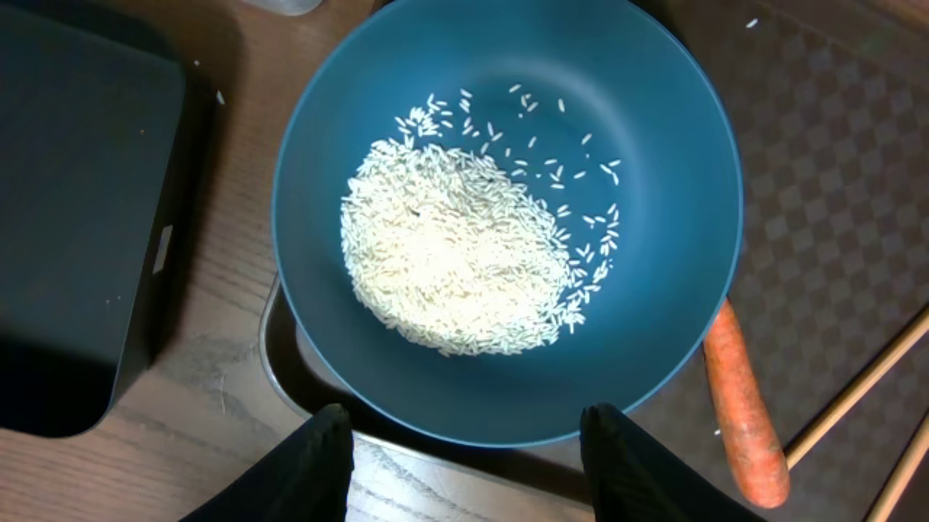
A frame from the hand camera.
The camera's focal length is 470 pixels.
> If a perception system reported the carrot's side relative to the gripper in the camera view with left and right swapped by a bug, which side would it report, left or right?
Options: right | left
left
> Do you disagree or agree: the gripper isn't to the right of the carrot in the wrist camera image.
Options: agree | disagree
agree
